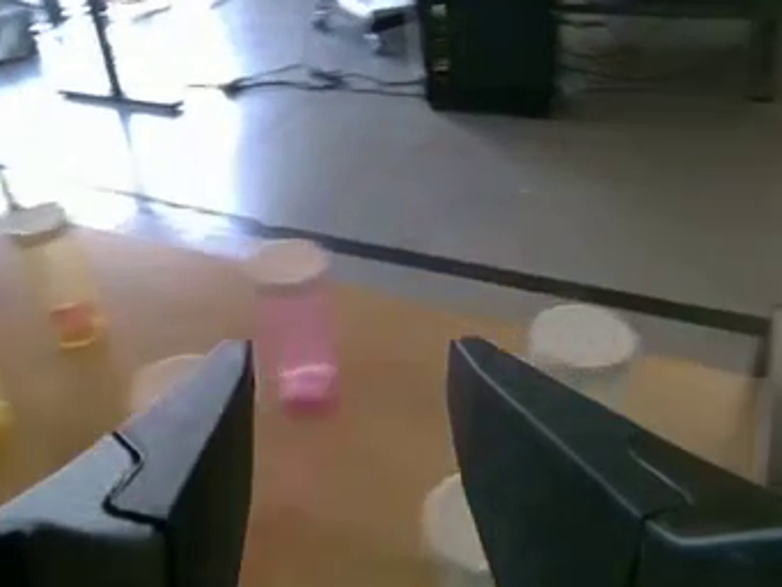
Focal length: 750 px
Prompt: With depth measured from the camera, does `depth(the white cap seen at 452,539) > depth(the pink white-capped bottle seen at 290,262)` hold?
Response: no

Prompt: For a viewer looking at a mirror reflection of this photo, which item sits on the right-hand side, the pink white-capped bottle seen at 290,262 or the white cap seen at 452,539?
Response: the pink white-capped bottle

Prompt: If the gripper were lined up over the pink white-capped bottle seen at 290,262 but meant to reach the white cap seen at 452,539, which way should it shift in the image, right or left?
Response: right

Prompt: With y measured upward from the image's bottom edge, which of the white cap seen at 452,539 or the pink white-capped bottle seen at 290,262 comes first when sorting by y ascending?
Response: the white cap

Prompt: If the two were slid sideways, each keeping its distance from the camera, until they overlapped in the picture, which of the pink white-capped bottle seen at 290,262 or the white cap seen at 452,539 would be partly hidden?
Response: the pink white-capped bottle

